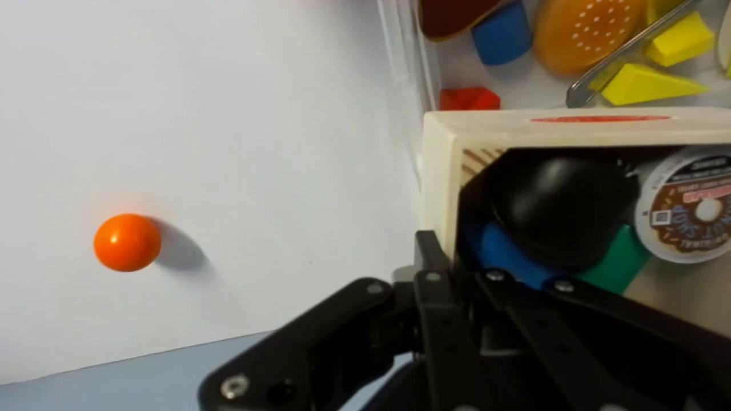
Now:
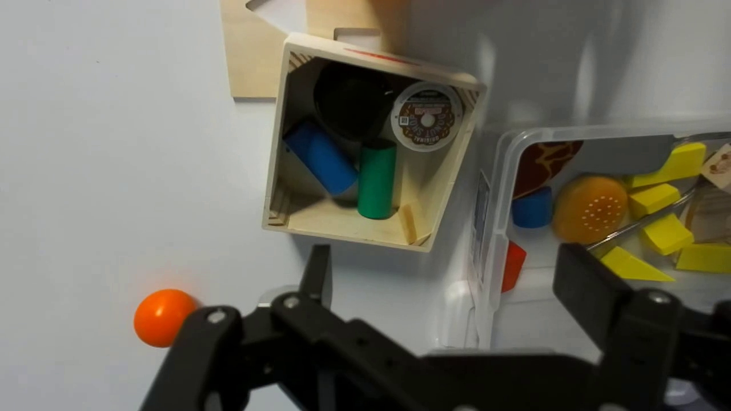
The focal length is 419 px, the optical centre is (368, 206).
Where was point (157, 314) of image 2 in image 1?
[113, 241]
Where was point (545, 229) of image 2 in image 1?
[527, 62]
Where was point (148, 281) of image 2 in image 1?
[99, 207]
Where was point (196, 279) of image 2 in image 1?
[145, 197]
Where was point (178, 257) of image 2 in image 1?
[115, 178]
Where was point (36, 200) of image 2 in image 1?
out of view
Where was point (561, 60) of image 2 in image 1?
out of view
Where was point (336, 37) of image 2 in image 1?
out of view
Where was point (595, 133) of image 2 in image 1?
out of view
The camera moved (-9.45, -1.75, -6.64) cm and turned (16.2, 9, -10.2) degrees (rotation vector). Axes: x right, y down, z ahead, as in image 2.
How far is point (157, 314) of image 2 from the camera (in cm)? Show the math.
In image 1: (113, 241)
Lens distortion: small
Corrected for the turn = (113, 241) rotated by (-16.2, -9, 10.2) degrees = (-20, 316)
Shift in x = -20 - 157 = -177 px
Pixels from centre = -20 - 368 = -388 px
Depth = (focal length * move right - pixels from centre * move ahead) / shift = (419 * (-9.45) - (-388) * (-6.64)) / (-177) = (-3959.55 - 2576.32) / (-177) = -6535.87 / (-177) = 36.9 cm
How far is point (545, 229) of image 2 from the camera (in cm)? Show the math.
In image 1: (527, 62)
Lens distortion: small
Corrected for the turn = (527, 62) rotated by (-16.2, -9, 10.2) degrees = (461, 211)
Shift in x = 461 - 545 = -84 px
Pixels from centre = 461 - 368 = 93 px
Depth = (focal length * move right - pixels from centre * move ahead) / shift = (419 * (-9.45) - 93 * (-6.64)) / (-84) = (-3959.55 - (-617.52)) / (-84) = -3342.03 / (-84) = 39.8 cm
